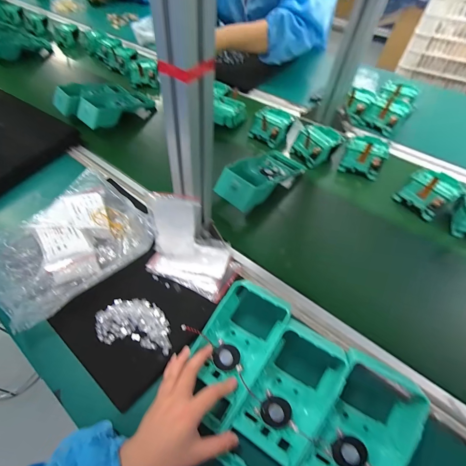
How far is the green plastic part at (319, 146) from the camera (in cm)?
57.4
